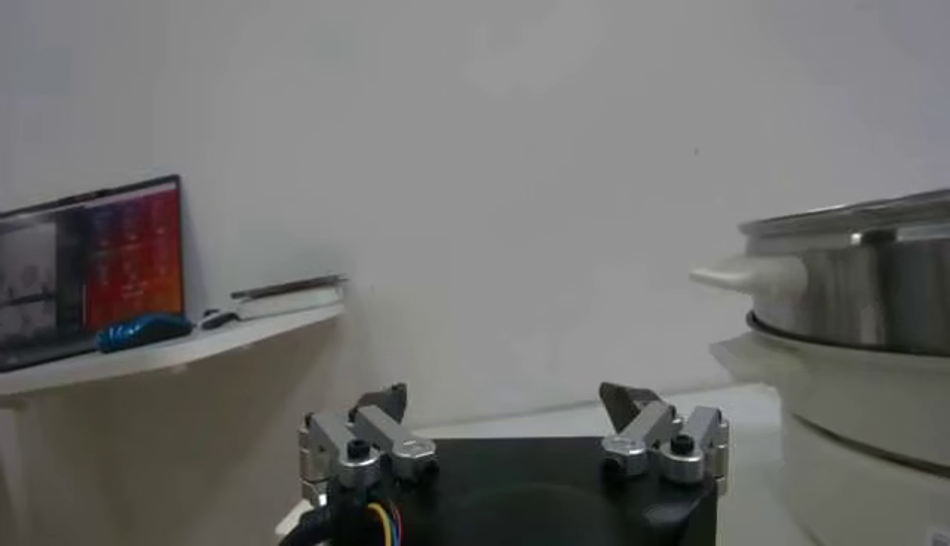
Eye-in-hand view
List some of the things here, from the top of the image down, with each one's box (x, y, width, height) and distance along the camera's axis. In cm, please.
- laptop: [0, 175, 184, 197], 78.0 cm
- white electric steamer pot: [690, 191, 260, 355], 24.4 cm
- blue computer mouse: [96, 313, 97, 40], 50.7 cm

